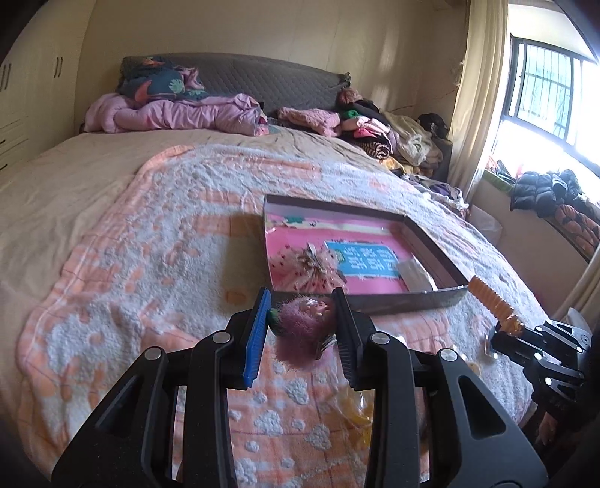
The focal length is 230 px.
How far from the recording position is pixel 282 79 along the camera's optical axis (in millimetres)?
1663

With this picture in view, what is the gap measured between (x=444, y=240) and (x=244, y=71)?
1.972 metres

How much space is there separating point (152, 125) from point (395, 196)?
1238mm

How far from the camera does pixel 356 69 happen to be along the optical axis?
1.864 meters

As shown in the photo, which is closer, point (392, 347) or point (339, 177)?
point (392, 347)

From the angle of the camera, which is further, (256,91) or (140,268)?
(256,91)

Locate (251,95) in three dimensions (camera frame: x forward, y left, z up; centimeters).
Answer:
(166.6, 40.3, 121.4)

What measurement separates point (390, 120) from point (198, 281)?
6.764 feet

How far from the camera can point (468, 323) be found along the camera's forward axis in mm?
261

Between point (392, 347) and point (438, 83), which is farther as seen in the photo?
point (438, 83)

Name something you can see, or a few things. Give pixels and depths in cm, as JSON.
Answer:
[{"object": "glittery bow", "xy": [308, 265], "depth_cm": 25.9}, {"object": "fuzzy pink hair clip", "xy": [305, 329], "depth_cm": 9.6}, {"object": "blanket", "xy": [149, 262], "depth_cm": 24.1}, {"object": "dark shallow box", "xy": [430, 301], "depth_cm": 26.2}]

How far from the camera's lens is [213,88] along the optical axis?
1553 millimetres

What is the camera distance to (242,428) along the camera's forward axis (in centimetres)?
12.3

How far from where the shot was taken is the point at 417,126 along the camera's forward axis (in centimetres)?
169.1

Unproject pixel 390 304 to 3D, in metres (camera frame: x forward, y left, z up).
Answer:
(0.243, -0.104, -0.075)

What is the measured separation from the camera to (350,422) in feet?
0.467

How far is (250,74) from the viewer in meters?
1.584

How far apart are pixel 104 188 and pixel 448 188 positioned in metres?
1.864
